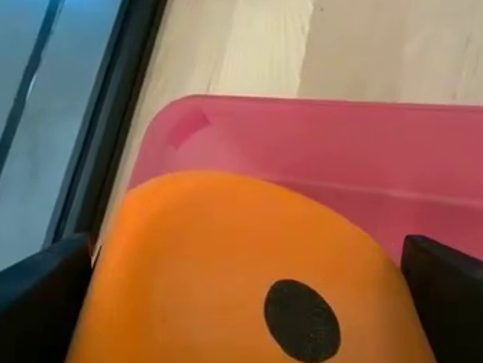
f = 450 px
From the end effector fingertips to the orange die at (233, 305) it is 3 cm.
